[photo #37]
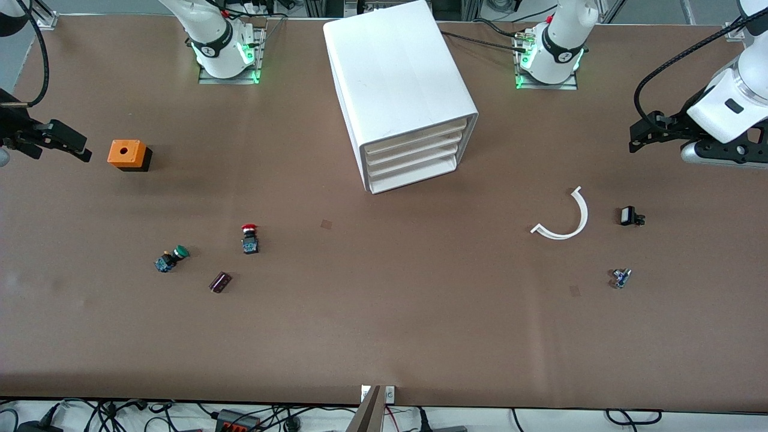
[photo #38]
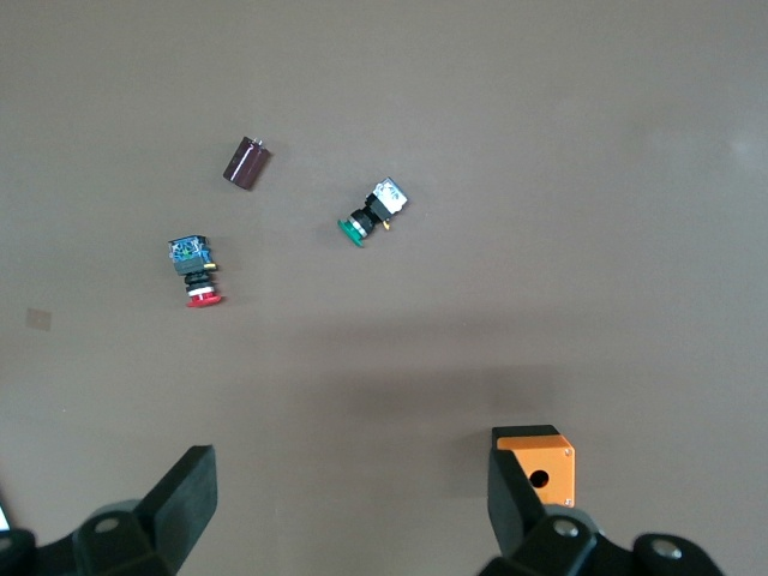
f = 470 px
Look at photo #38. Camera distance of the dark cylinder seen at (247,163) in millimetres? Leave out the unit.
510
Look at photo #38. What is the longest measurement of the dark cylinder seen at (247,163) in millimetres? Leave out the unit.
53
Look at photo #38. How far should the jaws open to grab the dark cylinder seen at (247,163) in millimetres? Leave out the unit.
35
